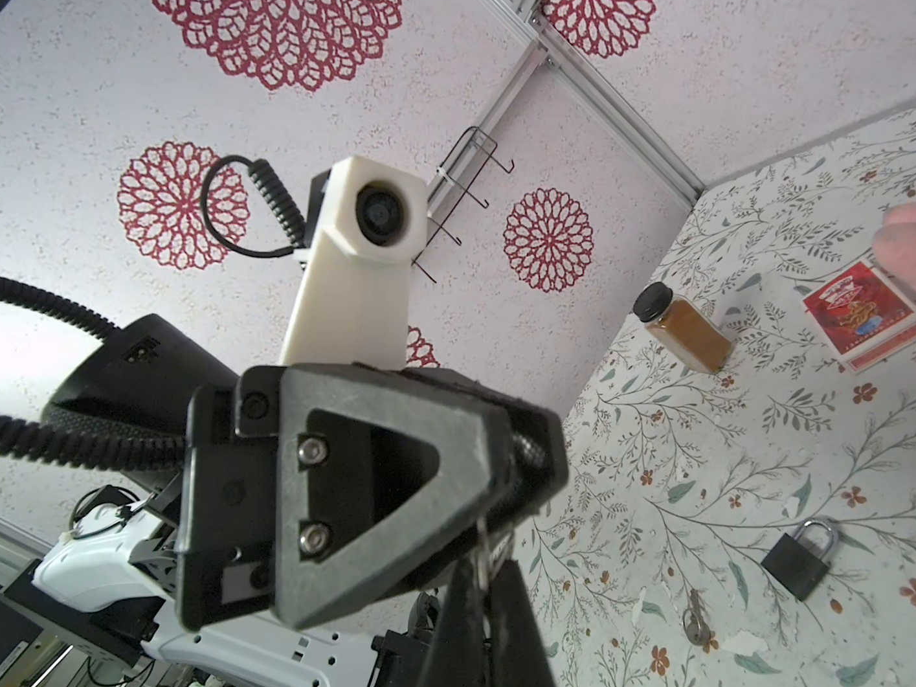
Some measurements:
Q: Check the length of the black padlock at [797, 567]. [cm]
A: 5.2 centimetres.
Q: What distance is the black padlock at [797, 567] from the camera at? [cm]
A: 29.1 centimetres.
